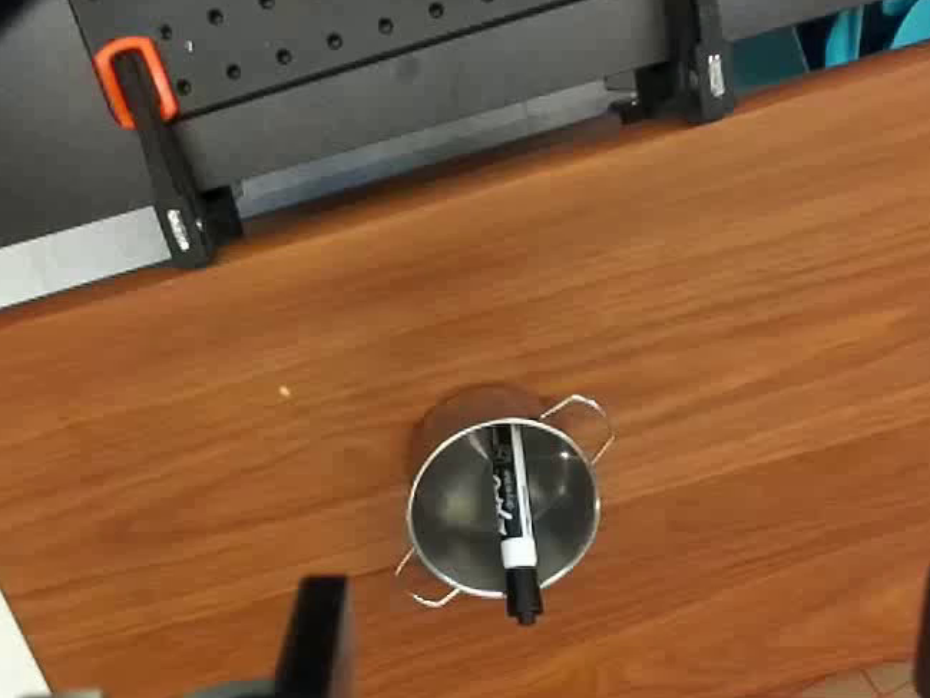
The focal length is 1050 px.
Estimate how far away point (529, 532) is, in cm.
53.5
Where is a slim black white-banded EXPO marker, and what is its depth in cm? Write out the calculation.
Location: (506, 433)
Opposite edges: (504, 424), (526, 624)
Apparent size = √((526 - 504)² + (624 - 424)²) = 201 px
Real size ≈ 10.4 cm
Distance from the camera = focal length · real size / apparent size = 1050 · 10.4 / 201 = 54.3 cm
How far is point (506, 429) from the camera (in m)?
0.549
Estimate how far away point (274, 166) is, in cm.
52.9
